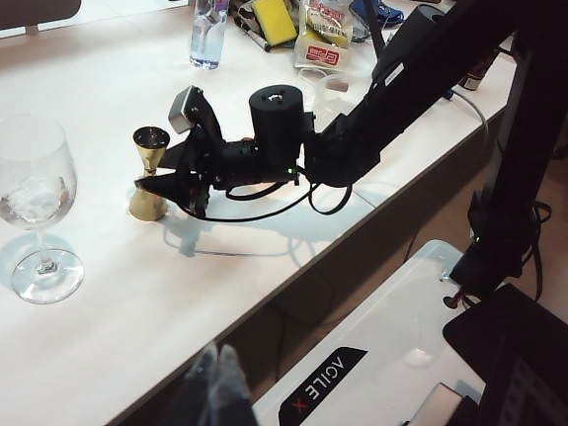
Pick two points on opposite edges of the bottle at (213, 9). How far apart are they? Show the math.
Physical span ≈ 6.3 cm
Endpoints: (194, 7), (228, 12)
Span in pixels = sqrt((228 - 194)^2 + (12 - 7)^2) = 34 px
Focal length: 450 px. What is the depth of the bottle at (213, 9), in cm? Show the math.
Distance = focal length * physical span / span in pixels = 450 * 6.3 / 34 = 83.4 cm
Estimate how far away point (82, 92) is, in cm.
77.5
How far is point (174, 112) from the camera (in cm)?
49.6
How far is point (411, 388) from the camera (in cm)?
51.6
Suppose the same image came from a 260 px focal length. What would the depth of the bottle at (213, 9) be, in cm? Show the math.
Distance = focal length * physical span / span in pixels = 260 * 6.3 / 34 = 48.2 cm
